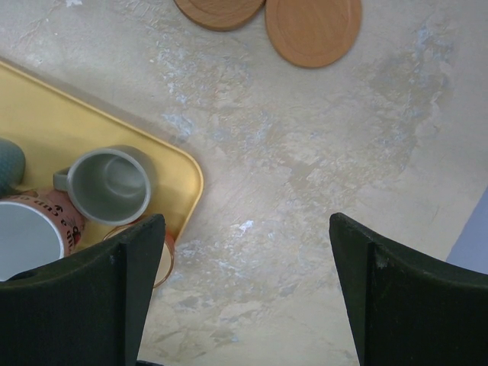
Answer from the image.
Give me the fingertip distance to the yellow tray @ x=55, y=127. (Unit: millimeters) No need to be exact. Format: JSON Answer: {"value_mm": 233}
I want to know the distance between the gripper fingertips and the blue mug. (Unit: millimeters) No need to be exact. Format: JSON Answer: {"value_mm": 241}
